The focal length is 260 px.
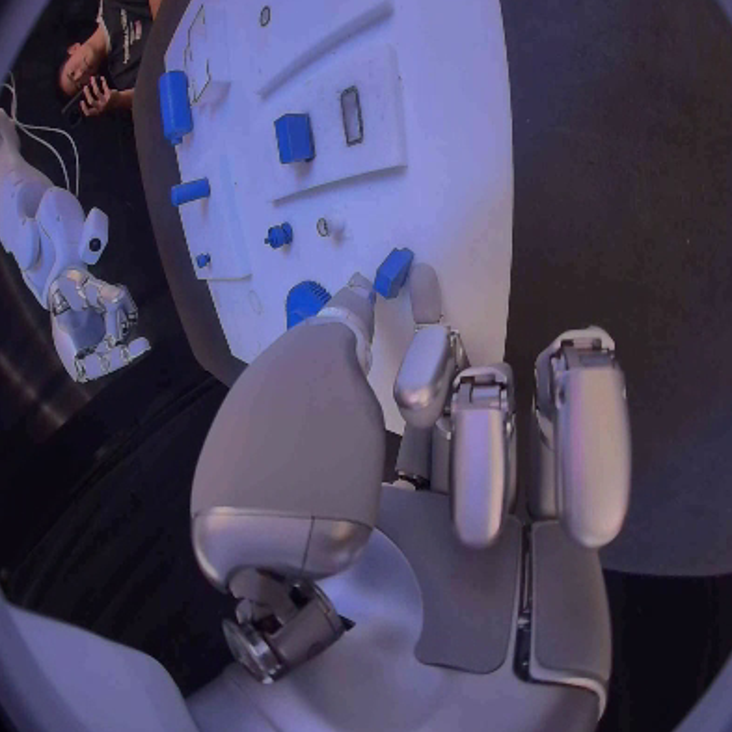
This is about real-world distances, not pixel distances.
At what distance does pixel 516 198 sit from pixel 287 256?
173 mm

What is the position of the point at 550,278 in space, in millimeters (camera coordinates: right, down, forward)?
(88, -33, 97)

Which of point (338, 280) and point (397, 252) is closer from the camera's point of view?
point (397, 252)

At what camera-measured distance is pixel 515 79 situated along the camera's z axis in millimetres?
66

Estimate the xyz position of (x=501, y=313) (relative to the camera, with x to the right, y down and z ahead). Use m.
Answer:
(0.071, -0.021, 0.119)

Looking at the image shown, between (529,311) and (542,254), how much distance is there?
0.083 feet

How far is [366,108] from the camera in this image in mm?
101

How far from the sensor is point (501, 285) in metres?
0.113

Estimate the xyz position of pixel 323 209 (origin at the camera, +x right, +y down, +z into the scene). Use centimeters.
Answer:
(-3.0, -8.3, 15.6)

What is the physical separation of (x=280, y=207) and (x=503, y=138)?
16.2 cm

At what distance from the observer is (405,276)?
0.135 meters

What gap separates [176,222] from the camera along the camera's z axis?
34.2 centimetres

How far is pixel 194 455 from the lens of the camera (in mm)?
720

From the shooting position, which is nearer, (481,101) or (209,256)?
(481,101)

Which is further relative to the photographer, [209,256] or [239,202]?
[209,256]

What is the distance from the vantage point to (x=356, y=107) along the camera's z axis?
0.103 metres

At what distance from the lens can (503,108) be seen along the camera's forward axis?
0.075m

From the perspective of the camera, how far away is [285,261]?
0.203 metres

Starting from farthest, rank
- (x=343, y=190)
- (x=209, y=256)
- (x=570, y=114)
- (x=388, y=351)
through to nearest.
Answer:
1. (x=209, y=256)
2. (x=388, y=351)
3. (x=343, y=190)
4. (x=570, y=114)

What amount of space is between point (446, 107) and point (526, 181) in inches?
1.83

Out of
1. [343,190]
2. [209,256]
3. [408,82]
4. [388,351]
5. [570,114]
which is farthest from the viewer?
[209,256]

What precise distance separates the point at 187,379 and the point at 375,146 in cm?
117.4

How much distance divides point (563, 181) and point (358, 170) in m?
0.103
